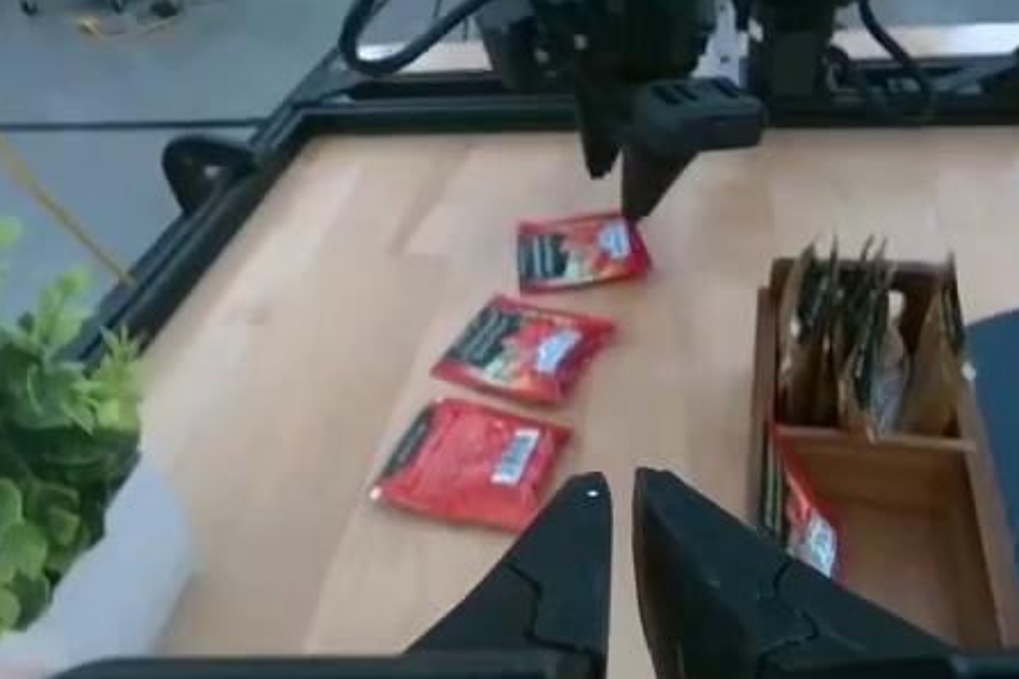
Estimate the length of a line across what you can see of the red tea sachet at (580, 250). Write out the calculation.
Real size ≈ 7.3 cm
Edge pixels: (518, 259), (642, 243)
Apparent size = √((642 - 518)² + (259 - 243)²) = 125 px
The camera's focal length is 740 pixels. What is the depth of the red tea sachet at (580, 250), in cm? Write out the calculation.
Distance from the camera = focal length × real size / apparent size = 740 × 7.3 / 125 = 43.2 cm
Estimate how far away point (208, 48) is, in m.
3.139
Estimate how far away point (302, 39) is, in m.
3.083
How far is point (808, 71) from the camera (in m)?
0.493
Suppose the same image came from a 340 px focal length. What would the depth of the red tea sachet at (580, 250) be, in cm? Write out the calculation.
Distance from the camera = focal length × real size / apparent size = 340 × 7.3 / 125 = 19.9 cm
